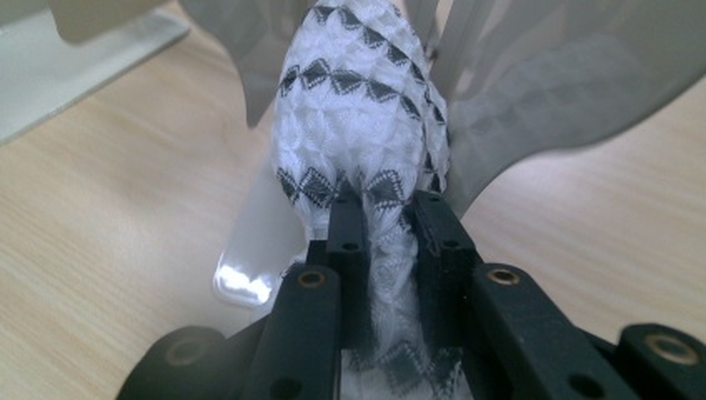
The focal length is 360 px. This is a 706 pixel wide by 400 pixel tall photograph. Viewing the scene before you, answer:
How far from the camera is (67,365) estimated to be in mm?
129

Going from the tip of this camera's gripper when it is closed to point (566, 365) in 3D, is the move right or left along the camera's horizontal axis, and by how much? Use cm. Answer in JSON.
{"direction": "right", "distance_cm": 2.0}

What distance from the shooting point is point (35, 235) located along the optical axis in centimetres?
15.4

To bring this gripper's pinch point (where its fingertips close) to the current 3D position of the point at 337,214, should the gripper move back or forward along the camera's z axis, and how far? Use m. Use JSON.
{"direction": "back", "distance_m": 0.023}

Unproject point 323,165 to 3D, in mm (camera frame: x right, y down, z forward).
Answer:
(-8, -10, 103)

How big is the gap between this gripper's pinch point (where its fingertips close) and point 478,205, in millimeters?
98

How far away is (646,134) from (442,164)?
0.197m

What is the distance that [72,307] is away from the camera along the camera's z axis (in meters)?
0.140

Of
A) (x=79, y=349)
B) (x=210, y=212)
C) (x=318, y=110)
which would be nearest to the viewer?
(x=318, y=110)

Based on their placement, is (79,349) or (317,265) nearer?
(317,265)

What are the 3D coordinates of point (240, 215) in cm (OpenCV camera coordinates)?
(-5.3, 0.8, 17.1)

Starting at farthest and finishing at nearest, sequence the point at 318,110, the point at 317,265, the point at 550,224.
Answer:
the point at 550,224
the point at 318,110
the point at 317,265

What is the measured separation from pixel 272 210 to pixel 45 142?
12.1 centimetres

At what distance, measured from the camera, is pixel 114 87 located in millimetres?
208

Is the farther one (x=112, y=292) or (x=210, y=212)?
(x=210, y=212)

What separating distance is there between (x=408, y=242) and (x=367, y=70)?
0.053 meters

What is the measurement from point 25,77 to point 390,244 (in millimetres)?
237

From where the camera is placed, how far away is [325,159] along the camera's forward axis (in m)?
0.103

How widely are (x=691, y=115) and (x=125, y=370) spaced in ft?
1.222

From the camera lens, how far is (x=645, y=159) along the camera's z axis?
228mm

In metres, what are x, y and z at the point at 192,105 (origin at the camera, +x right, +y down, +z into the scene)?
(-0.092, -0.054, 0.207)

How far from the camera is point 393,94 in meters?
0.107

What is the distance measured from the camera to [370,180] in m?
0.095

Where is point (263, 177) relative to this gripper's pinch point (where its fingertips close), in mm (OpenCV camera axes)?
(-54, -18, 73)

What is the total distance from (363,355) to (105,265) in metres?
0.127

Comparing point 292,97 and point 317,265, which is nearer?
point 317,265

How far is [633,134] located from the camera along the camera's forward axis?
0.240m
